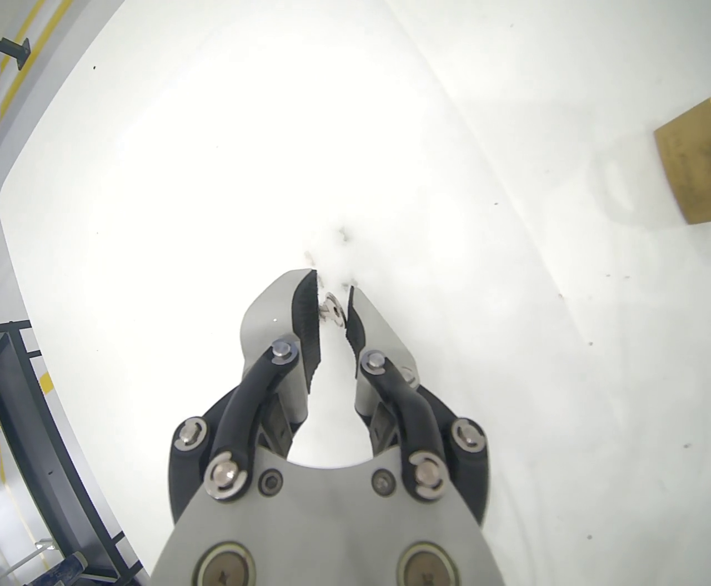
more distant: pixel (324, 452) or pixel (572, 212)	Pixel (324, 452).
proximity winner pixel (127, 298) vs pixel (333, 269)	Pixel (333, 269).
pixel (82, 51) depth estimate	20 centimetres.
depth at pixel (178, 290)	19 centimetres.
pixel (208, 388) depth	19 centimetres.
